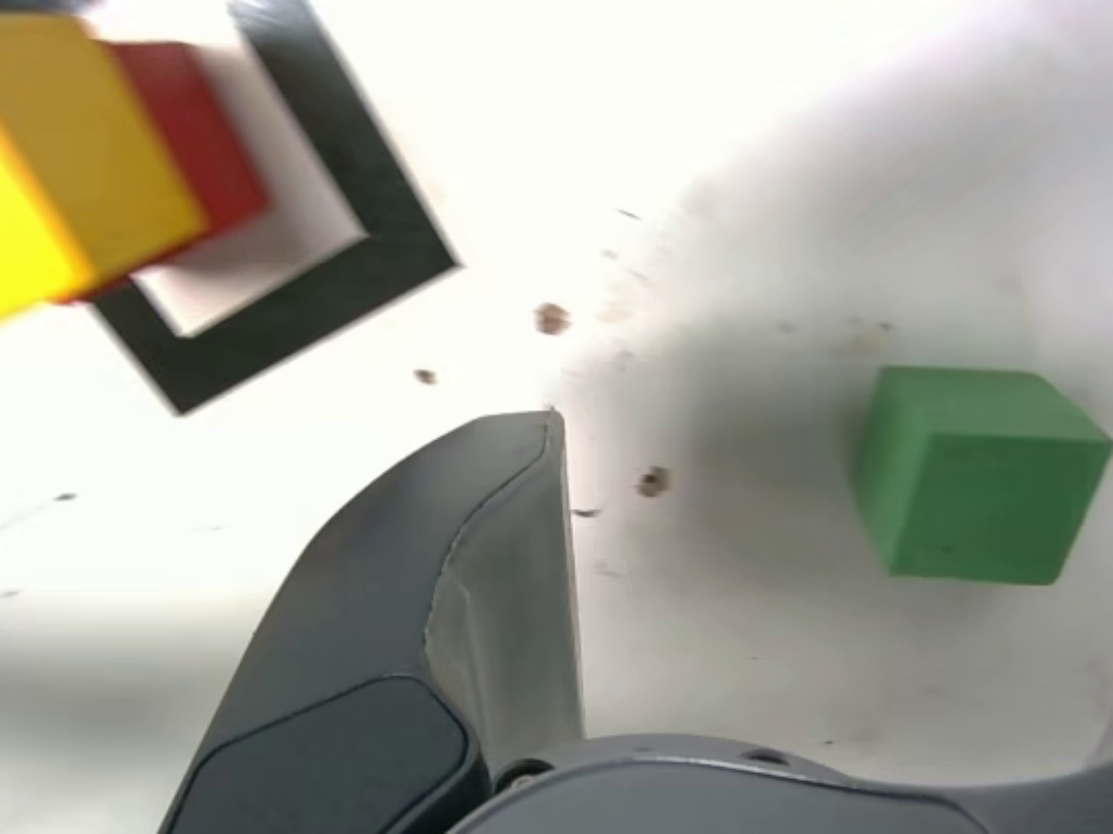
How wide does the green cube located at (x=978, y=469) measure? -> 5.9 cm.
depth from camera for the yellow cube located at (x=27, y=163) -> 12.3 cm.
